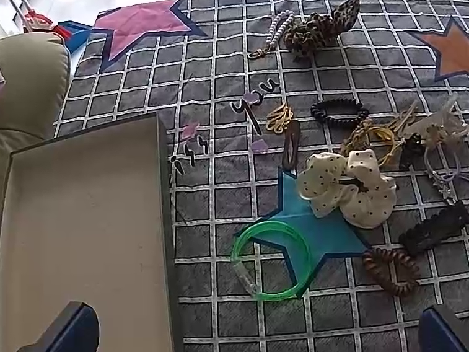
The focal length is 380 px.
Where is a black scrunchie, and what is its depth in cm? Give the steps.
Pixel: (319, 111)
Edges: (311, 109), (367, 116)
Size in pixels = sqrt((367 - 311)^2 + (116 - 109)^2) = 56 px
Actual size: about 6.5 cm
Distance = focal length * actual size / size in pixels = 380 * 6.5 / 56 = 44.1 cm
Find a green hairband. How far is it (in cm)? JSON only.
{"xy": [264, 226], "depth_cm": 37.9}
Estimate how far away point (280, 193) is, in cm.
39.7
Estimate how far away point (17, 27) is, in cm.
133.0
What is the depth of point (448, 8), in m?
0.51
